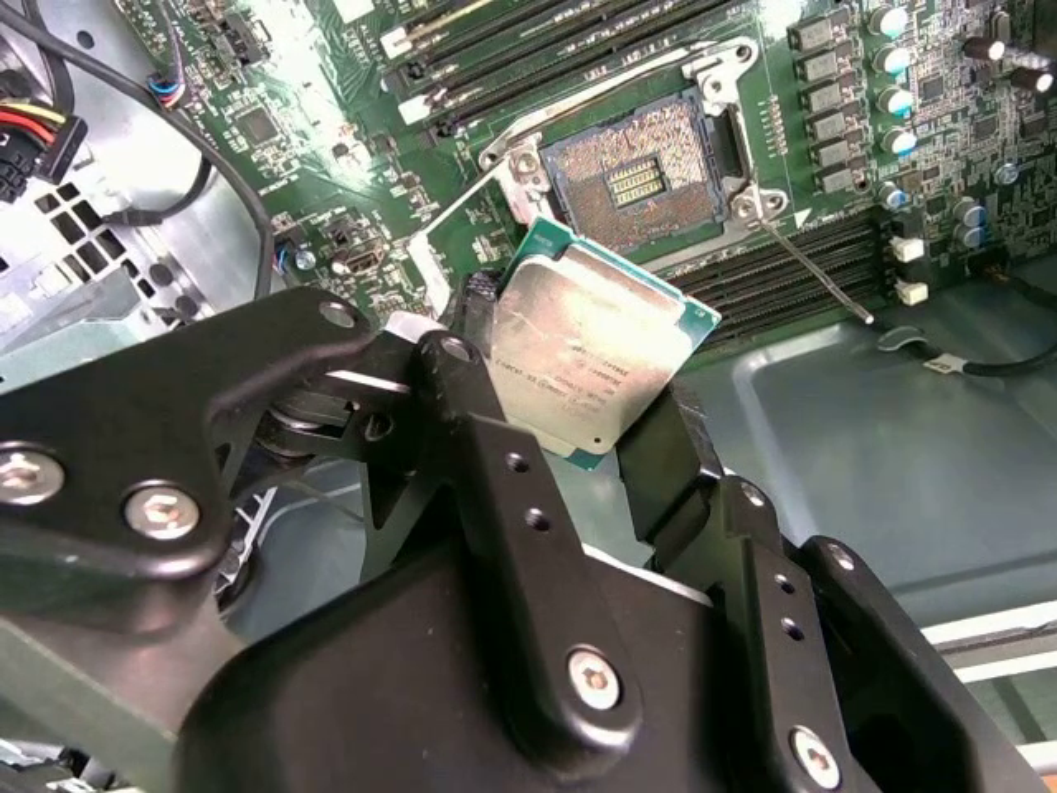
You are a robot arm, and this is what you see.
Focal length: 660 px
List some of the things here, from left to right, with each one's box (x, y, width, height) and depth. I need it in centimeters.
1. black cable: [23, 0, 53, 116], 21.2 cm
2. black cable: [101, 155, 112, 73], 26.6 cm
3. green motherboard: [116, 0, 941, 344], 24.3 cm
4. black cable: [157, 0, 28, 83], 21.2 cm
5. black RAM slot: [401, 0, 175, 69], 21.8 cm
6. black RAM slot: [429, 0, 227, 93], 22.3 cm
7. metal CPU socket: [542, 93, 183, 160], 24.3 cm
8. black RAM slot: [671, 213, 209, 79], 25.6 cm
9. black RAM slot: [679, 238, 196, 53], 26.5 cm
10. black RAM slot: [687, 243, 187, 54], 26.6 cm
11. black RAM slot: [694, 261, 183, 55], 27.0 cm
12. black RAM slot: [704, 284, 173, 66], 27.7 cm
13. black RAM slot: [725, 274, 150, 60], 27.3 cm
14. black cable: [870, 271, 187, 107], 25.4 cm

